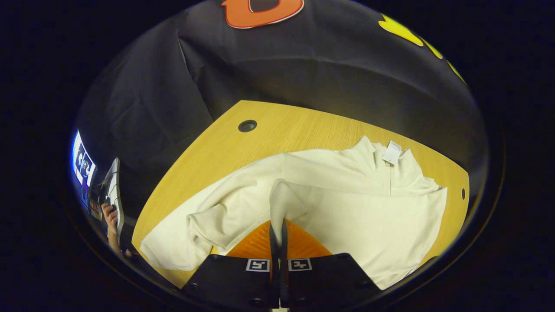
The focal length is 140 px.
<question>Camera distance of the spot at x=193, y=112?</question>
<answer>Close to 57.5cm.</answer>
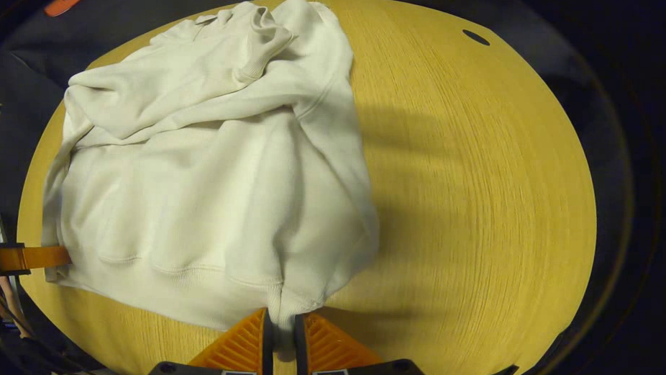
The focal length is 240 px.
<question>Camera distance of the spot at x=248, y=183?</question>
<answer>Close to 15.3cm.</answer>
